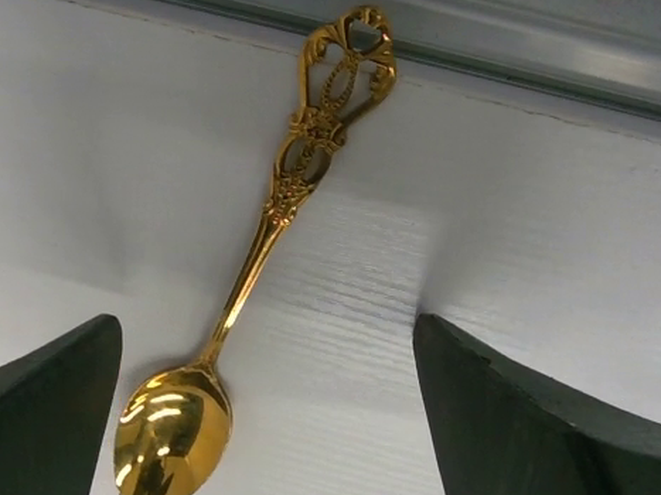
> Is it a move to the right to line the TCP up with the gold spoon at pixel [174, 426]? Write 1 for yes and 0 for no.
0
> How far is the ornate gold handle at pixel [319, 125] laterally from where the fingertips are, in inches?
It comes to 0.5 inches to the right.
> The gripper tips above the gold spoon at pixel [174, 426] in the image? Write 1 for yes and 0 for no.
1.
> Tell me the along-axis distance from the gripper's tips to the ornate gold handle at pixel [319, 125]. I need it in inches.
Around 0.7 inches forward.
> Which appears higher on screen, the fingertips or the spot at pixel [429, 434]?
In the photo, the fingertips appear higher than the spot at pixel [429, 434].
